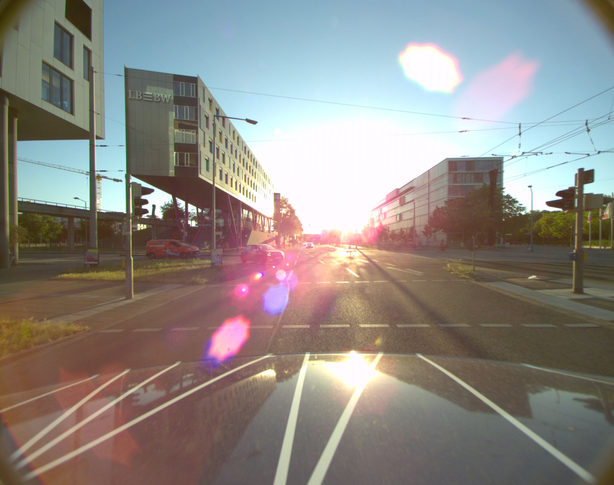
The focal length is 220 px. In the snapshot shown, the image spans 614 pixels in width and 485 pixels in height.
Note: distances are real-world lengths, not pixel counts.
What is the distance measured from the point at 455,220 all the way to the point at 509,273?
4940cm

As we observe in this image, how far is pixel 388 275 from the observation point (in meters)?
9.59

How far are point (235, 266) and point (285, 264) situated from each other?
346 cm

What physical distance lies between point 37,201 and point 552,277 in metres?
54.1

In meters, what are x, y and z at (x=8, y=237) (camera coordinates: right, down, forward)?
(-18.41, -0.45, 13.24)

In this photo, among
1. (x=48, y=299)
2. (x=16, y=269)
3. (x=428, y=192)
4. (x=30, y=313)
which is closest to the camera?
(x=30, y=313)

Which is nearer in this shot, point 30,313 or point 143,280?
point 30,313

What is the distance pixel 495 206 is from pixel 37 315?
6712 cm

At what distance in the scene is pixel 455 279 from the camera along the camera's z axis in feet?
27.7

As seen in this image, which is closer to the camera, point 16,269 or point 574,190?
point 574,190

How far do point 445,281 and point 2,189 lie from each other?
24.6 meters

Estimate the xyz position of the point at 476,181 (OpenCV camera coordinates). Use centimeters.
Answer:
(4950, -1853, 6338)

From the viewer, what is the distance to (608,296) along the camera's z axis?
5.55 m

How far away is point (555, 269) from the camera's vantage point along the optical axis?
10540mm

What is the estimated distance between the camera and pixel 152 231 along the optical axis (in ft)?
212

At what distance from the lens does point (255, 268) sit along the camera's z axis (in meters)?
14.2

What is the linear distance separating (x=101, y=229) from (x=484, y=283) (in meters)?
69.6

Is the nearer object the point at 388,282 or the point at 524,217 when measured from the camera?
the point at 388,282

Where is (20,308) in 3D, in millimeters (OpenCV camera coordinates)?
(-7136, 1578, 5340)

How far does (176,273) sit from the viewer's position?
1098 centimetres

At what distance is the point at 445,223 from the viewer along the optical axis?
52.1 metres

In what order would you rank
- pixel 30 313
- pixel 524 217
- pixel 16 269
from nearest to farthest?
pixel 30 313
pixel 16 269
pixel 524 217

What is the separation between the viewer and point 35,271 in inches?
485
